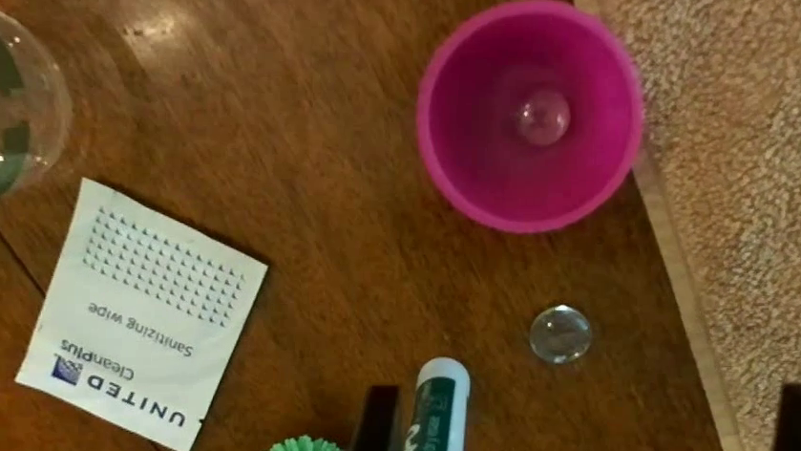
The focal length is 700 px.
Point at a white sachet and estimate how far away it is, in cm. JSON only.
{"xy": [142, 322], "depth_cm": 23.9}
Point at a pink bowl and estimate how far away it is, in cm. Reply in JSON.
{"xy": [475, 134], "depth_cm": 20.7}
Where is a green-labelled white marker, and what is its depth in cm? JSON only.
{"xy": [437, 430], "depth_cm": 19.6}
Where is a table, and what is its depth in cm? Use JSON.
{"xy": [351, 207], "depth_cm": 22.6}
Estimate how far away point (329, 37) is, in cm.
21.0
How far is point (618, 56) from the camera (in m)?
0.180
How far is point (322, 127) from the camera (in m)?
0.218
